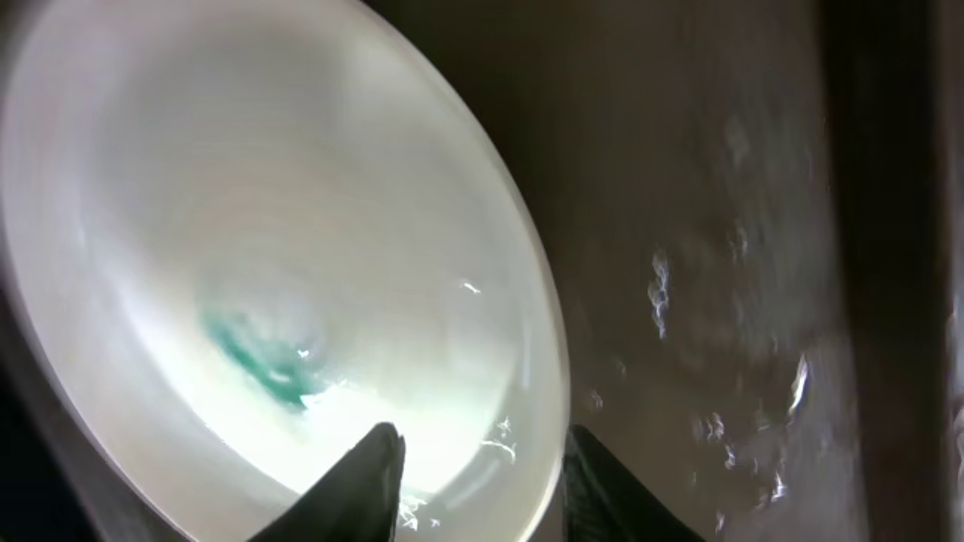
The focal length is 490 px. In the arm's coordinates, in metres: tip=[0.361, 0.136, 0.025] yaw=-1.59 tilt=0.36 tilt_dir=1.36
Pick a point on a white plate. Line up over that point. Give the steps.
White plate: pixel (279, 279)
Going straight down, the gripper lands at: (521, 368)
Error right in the picture: about -0.074 m
Error up in the picture: about 0.014 m
Picture right, in the arm's axes = (cos(yaw), sin(yaw)) = (cos(-1.59), sin(-1.59)) = (-0.019, -1.000)
Picture up, in the arm's axes = (-sin(yaw), cos(yaw)) = (1.000, -0.019)
Move = error right * picture right + error up * picture up = -0.074 * (-0.019, -1.000) + 0.014 * (1.000, -0.019) = (0.015, 0.074) m
Goal = tip + move = (0.361, 0.136) + (0.015, 0.074) = (0.376, 0.210) m
Distance to move = sqrt(0.015^2 + 0.074^2) = 0.076 m
Lined up already (within 0.02 m)? 0.076 >= 0.02, so no
